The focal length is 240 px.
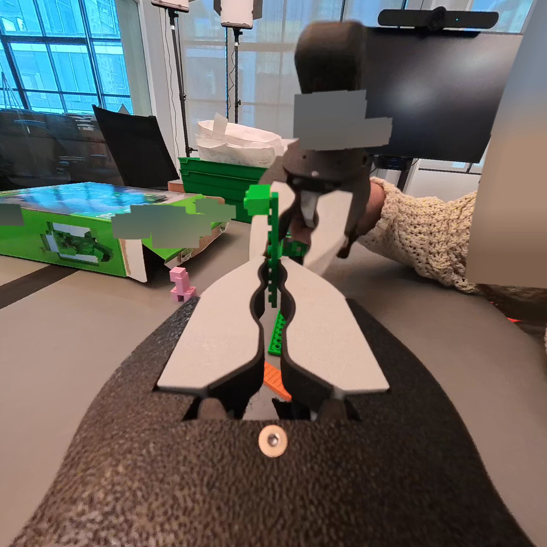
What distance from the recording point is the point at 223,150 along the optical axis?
511mm

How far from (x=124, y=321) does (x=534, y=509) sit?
325 mm

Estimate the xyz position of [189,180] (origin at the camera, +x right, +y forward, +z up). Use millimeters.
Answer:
(-210, 591, 230)

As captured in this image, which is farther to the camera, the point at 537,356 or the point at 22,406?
the point at 537,356

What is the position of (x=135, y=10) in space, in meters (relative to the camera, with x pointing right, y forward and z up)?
(-1.781, 3.065, 3.377)

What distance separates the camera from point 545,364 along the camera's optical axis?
0.768 ft

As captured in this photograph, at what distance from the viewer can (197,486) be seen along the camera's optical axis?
1.67 inches

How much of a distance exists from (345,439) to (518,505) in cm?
17.5

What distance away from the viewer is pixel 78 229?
289 millimetres

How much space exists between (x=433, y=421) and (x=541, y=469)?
0.184 meters

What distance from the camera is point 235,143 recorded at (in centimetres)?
49.7

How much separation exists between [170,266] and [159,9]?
464.4cm

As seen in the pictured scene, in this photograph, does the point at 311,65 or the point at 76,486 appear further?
the point at 311,65

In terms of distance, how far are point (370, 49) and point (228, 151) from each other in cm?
254.9

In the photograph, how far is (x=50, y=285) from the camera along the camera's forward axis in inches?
11.16

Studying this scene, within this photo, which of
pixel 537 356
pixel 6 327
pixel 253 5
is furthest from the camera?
pixel 253 5

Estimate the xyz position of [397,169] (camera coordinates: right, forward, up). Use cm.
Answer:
(127.1, 248.2, 107.4)

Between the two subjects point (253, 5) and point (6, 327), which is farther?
point (253, 5)

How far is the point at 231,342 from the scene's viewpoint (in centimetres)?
7.6

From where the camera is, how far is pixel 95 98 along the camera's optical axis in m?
3.673

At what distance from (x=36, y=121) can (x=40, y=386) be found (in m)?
4.184

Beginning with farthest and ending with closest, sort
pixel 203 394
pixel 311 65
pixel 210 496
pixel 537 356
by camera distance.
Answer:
1. pixel 537 356
2. pixel 311 65
3. pixel 203 394
4. pixel 210 496

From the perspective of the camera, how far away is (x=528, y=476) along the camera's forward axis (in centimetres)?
14.6
